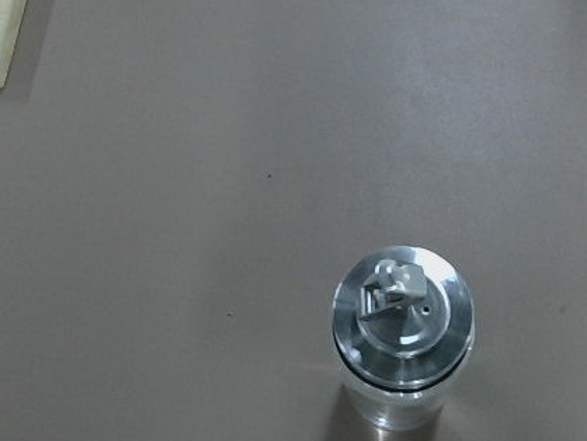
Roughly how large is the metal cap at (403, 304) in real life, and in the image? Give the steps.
Physical size ~ 5.3 cm
Endpoints: (403, 246), (403, 391)
Size in the image = 391 - 246 = 145 px
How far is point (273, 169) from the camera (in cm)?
42.4
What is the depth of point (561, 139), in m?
0.424
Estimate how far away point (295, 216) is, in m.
0.415
